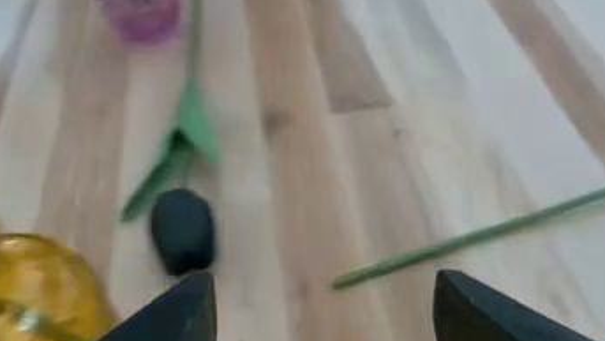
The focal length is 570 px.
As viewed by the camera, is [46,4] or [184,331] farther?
[46,4]

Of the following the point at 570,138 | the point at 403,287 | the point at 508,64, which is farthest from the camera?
the point at 508,64

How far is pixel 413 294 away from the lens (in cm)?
26.5

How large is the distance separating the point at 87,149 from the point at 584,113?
298 millimetres

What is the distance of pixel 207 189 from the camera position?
0.321 meters

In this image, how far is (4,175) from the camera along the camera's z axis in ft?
1.126

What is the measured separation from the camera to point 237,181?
12.76 inches

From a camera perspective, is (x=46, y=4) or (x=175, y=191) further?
(x=46, y=4)

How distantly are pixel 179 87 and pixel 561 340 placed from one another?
34.4 centimetres

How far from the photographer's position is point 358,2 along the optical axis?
44.4 centimetres

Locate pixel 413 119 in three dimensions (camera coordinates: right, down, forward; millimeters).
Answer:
(66, -30, 347)

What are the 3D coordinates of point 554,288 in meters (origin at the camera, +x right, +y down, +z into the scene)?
(0.114, 0.054, 0.261)

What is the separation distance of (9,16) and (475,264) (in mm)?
427

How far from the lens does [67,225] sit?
310mm

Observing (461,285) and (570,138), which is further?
(570,138)

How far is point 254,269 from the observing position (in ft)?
0.923

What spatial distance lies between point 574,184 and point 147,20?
297 mm

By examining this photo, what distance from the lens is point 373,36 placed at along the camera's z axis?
411 millimetres

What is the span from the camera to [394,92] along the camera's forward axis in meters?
0.366

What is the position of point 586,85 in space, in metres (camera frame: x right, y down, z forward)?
(0.170, -0.050, 0.356)

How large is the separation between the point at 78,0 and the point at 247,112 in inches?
8.91

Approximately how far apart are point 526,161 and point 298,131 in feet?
0.422

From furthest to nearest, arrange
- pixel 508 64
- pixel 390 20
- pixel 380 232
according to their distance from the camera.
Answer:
pixel 390 20 → pixel 508 64 → pixel 380 232
